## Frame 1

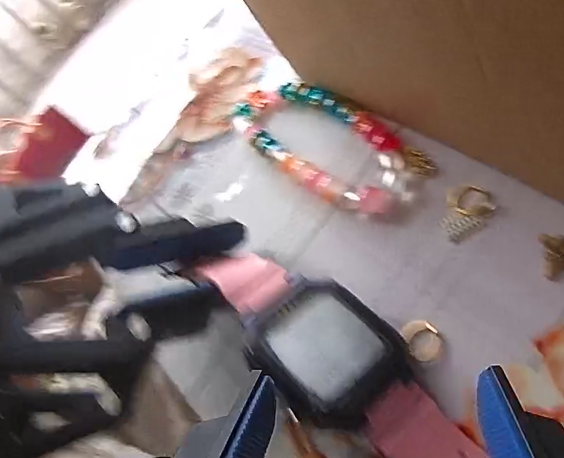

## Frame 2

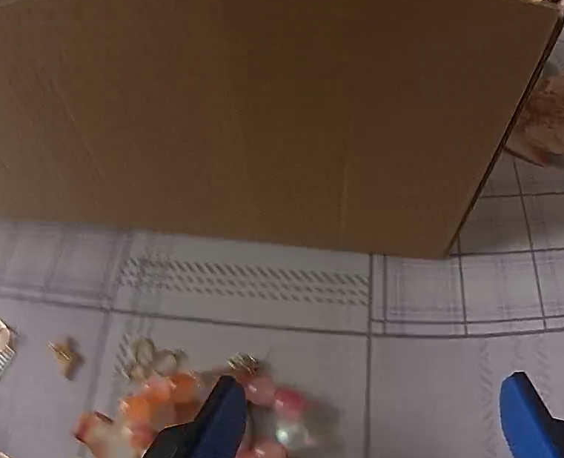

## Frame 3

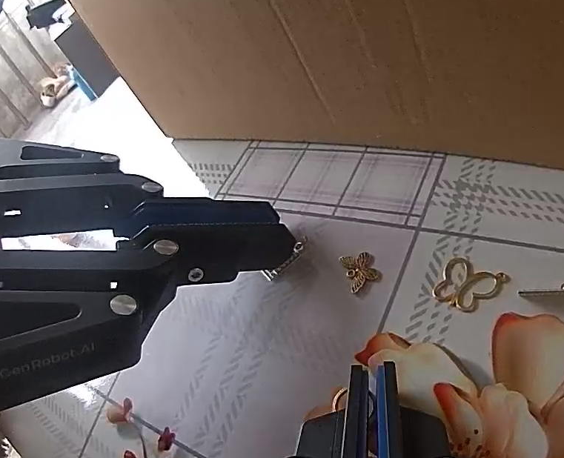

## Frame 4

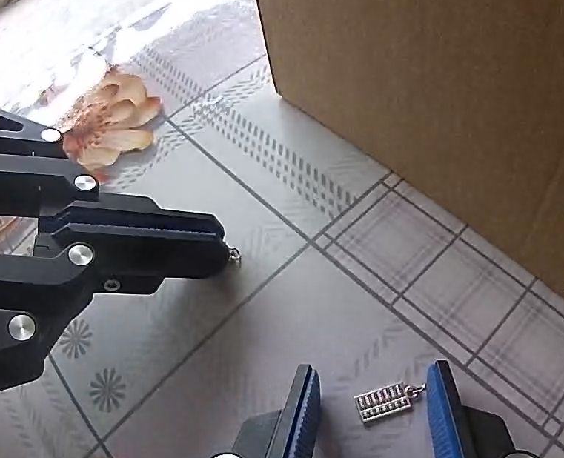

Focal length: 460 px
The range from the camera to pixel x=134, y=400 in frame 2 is 15.0 cm.
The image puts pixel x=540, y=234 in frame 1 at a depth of 16.4 cm.
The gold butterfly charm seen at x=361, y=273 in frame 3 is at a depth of 15.1 cm.
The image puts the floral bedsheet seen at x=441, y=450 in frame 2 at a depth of 14.2 cm.
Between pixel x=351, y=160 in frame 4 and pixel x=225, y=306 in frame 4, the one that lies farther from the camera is pixel x=351, y=160 in frame 4.
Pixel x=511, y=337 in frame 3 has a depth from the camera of 11.4 cm.
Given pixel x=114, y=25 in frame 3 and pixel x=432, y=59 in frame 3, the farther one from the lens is pixel x=114, y=25 in frame 3.
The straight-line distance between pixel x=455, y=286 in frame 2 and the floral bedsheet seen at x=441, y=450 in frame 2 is 6.9 cm.
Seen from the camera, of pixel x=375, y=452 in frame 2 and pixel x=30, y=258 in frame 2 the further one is pixel x=30, y=258 in frame 2.
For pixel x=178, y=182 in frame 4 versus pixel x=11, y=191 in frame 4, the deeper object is pixel x=178, y=182 in frame 4.
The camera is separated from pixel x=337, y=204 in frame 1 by 22.3 cm.
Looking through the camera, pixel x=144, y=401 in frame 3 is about 16.0 cm away.
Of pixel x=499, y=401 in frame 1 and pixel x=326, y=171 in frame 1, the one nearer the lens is pixel x=499, y=401 in frame 1.
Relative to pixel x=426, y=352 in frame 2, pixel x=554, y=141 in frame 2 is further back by 4.5 cm.
